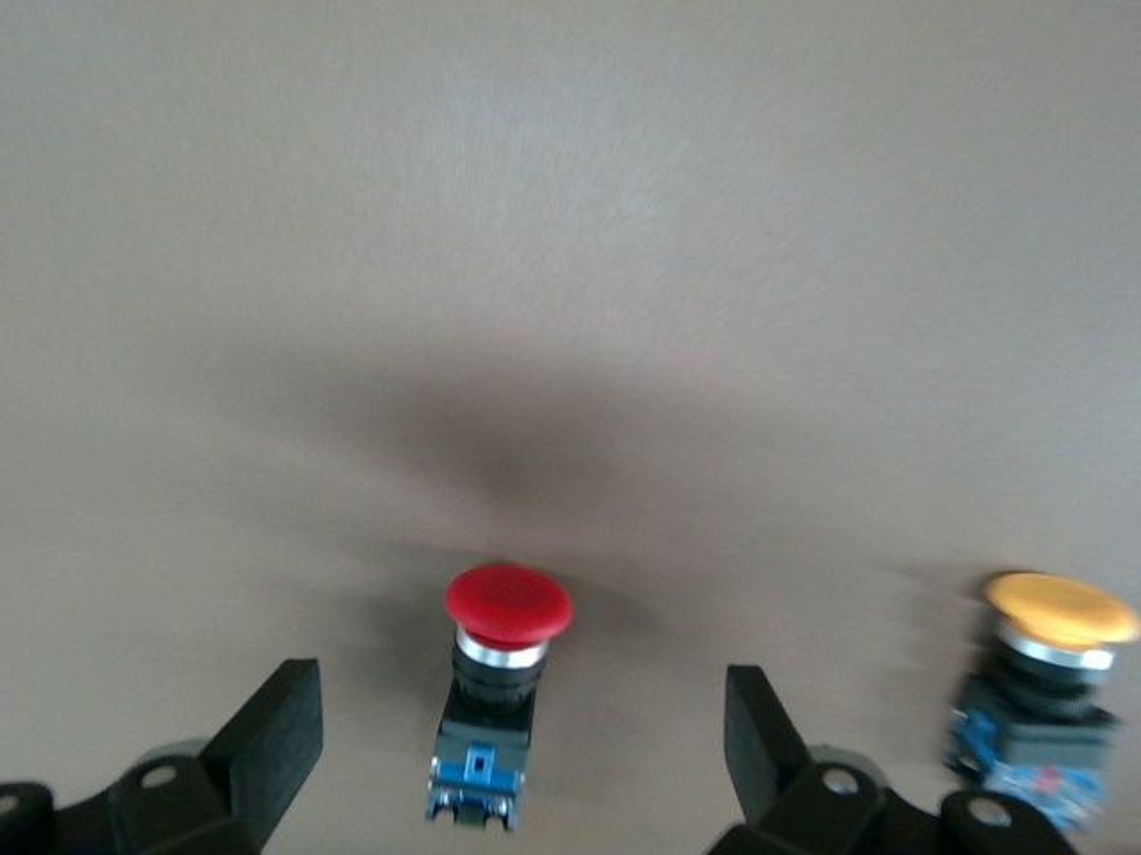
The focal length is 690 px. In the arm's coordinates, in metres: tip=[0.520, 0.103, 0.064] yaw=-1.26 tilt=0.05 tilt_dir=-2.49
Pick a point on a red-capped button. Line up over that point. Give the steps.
Red-capped button: at (505, 610)
Spot straight below the gripper: (535, 604)
Offset right in the image ≈ -0.009 m
Offset up in the image ≈ 0.000 m
Image right, in the arm's axes = (cos(yaw), sin(yaw)) = (cos(-1.26), sin(-1.26)) = (0.306, -0.952)
Image up, in the arm's axes = (-sin(yaw), cos(yaw)) = (0.952, 0.306)
Move = offset right × image right + offset up × image up = -0.009 × (0.306, -0.952) + 0.000 × (0.952, 0.306) = (-0.003, 0.009) m
Goal = tip + move = (0.520, 0.103) + (-0.003, 0.009) = (0.517, 0.112) m
Length of the move = √((-0.003)² + 0.009²) = 0.009 m
Already lined up (within 0.02 m)? 0.009 < 0.02, so yes
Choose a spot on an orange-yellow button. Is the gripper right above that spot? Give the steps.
Orange-yellow button: at (1059, 617)
Spot straight below the gripper: (535, 604)
Offset right in the image ≈ 0.164 m
Offset up in the image ≈ -0.010 m
Image right, in the arm's axes = (cos(yaw), sin(yaw)) = (cos(-1.26), sin(-1.26)) = (0.306, -0.952)
Image up, in the arm's axes = (-sin(yaw), cos(yaw)) = (0.952, 0.306)
Move = offset right × image right + offset up × image up = 0.164 × (0.306, -0.952) + (-0.010) × (0.952, 0.306) = (0.041, -0.159) m
Goal = tip + move = (0.520, 0.103) + (0.041, -0.159) = (0.561, -0.056) m
Length of the move = √(0.041² + (-0.159)²) = 0.164 m
Lined up (within 0.02 m)? 0.164 ≥ 0.02, so no
